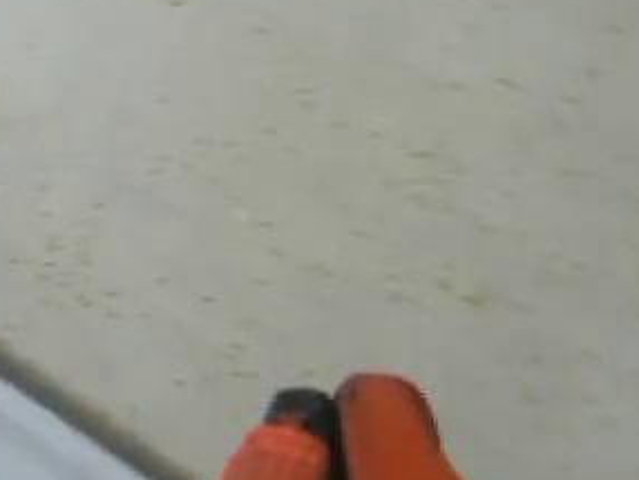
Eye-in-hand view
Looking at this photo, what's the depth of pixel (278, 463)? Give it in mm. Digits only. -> 100
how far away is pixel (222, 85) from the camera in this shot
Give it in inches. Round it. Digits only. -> 11
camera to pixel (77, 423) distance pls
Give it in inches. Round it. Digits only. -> 12
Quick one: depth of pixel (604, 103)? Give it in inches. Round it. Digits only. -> 10
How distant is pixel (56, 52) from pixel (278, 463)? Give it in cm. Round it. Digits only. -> 21
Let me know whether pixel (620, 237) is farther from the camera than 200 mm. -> yes
